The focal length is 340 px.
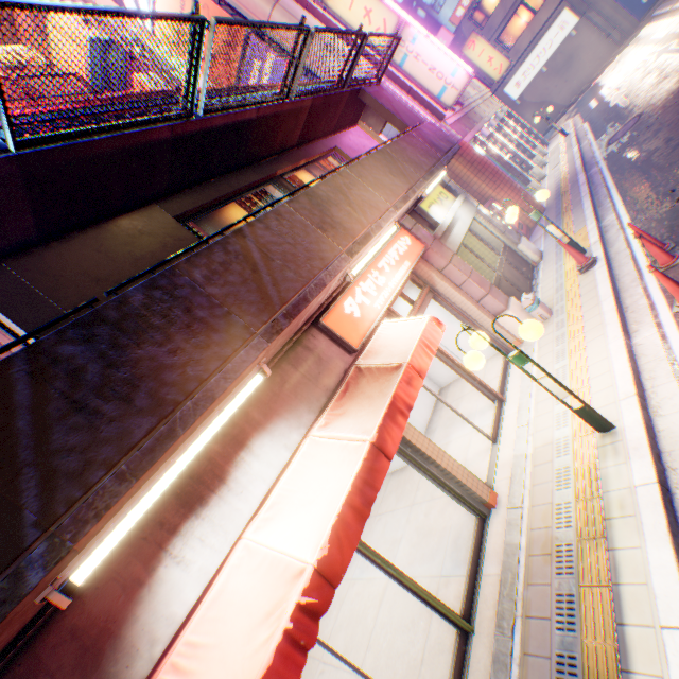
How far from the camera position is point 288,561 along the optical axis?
9.51 ft

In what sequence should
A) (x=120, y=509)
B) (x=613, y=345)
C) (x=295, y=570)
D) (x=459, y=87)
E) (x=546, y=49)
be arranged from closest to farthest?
(x=120, y=509)
(x=295, y=570)
(x=613, y=345)
(x=459, y=87)
(x=546, y=49)

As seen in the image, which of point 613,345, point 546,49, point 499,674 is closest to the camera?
point 499,674

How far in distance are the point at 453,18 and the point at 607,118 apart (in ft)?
72.0

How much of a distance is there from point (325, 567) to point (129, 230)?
16.3 ft

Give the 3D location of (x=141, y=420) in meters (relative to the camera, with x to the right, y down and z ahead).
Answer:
(-1.45, 0.59, 2.48)

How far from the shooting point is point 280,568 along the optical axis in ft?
9.56

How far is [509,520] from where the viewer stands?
4961mm

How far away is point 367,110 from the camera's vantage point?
10594 mm

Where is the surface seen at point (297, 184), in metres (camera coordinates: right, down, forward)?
(-1.01, -3.76, 8.20)

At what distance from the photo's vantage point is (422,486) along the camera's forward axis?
7.68m

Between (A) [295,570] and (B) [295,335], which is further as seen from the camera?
(B) [295,335]

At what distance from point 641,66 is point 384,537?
25495 mm

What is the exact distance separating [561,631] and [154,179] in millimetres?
7593

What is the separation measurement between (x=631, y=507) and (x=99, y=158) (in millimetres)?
7342

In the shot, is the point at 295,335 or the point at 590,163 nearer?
the point at 295,335

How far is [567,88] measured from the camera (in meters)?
29.1

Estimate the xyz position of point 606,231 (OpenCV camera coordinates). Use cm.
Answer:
(694, -280, 883)

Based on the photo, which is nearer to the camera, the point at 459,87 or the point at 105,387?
the point at 105,387

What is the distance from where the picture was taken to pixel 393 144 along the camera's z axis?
25.4 feet

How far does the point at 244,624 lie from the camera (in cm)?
273

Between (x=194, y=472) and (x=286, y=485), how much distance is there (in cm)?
95

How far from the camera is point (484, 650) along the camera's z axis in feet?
13.3
